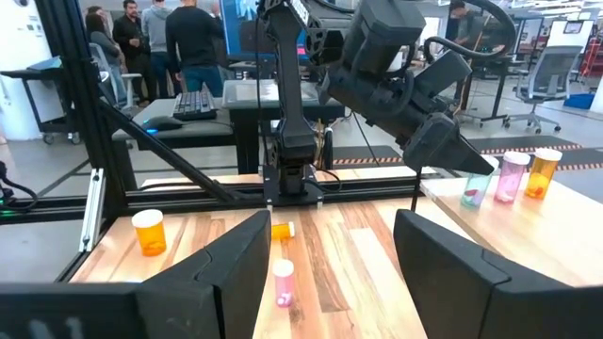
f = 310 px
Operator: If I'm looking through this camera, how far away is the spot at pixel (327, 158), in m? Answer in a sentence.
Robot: The spot at pixel (327, 158) sits 1.452 metres from the camera.
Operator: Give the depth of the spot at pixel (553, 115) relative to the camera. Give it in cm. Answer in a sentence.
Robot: The distance between the lens and the spot at pixel (553, 115) is 460.2 centimetres.
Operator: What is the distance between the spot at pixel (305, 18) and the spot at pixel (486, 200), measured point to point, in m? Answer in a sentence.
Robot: The estimated distance from the spot at pixel (486, 200) to the spot at pixel (305, 18) is 0.349 metres.
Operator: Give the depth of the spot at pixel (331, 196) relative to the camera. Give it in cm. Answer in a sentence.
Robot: The spot at pixel (331, 196) has a depth from the camera of 67.2 centimetres.
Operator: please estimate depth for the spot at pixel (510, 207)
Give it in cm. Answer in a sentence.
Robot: In camera coordinates, the spot at pixel (510, 207) has a depth of 37.2 centimetres.
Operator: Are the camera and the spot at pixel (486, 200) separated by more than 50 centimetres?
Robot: no
